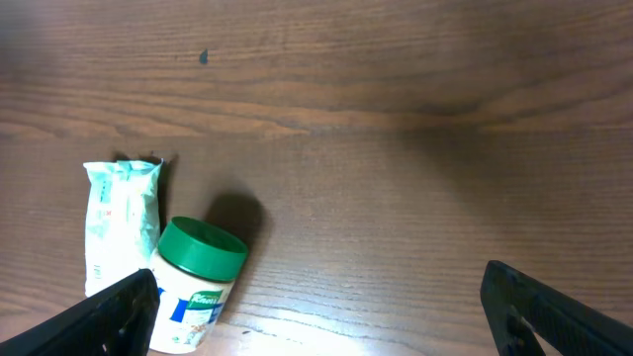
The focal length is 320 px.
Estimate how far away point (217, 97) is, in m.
0.32
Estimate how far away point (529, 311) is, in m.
0.07
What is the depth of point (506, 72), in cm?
26.2
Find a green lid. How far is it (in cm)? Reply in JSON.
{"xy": [205, 251], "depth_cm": 22.7}
